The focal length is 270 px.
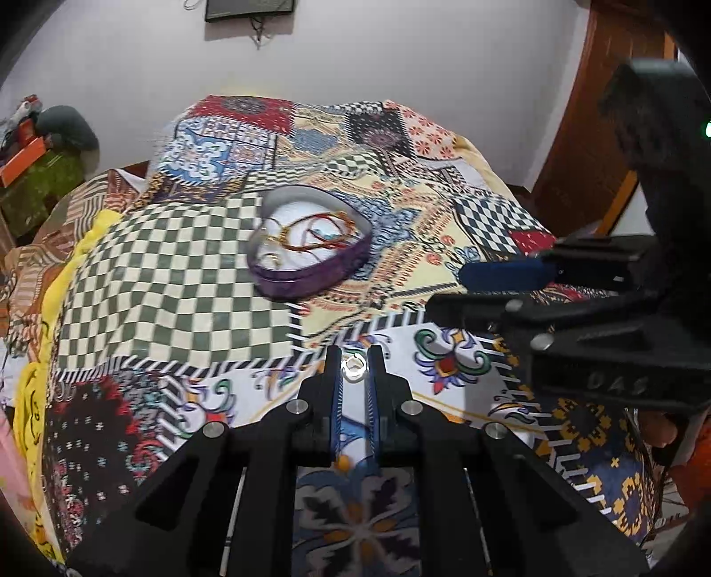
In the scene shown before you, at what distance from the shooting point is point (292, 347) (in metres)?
0.17

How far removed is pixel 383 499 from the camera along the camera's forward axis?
0.08 m

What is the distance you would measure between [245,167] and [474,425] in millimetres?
455

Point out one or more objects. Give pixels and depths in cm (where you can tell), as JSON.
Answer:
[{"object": "purple heart-shaped tin", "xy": [311, 273], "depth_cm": 18.8}, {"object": "small silver ring", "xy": [354, 369]}, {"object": "wooden door", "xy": [591, 133]}]

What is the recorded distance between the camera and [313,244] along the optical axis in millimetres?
202

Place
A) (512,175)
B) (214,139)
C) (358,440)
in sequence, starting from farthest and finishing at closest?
(512,175) → (214,139) → (358,440)

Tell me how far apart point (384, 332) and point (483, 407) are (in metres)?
0.07

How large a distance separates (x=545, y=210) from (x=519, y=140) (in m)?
0.56

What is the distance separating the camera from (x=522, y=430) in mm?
102

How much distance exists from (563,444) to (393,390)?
0.331 ft

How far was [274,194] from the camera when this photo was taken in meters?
0.22

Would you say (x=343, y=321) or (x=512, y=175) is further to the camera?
(x=512, y=175)

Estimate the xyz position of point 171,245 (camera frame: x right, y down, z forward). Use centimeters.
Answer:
(-16.3, -3.6, 19.9)

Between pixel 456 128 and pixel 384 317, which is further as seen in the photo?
pixel 456 128

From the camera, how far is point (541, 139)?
1511 mm

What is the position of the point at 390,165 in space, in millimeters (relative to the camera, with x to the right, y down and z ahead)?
(54, -191, 398)

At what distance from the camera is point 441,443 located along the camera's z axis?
0.06m

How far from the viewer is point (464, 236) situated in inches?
9.28
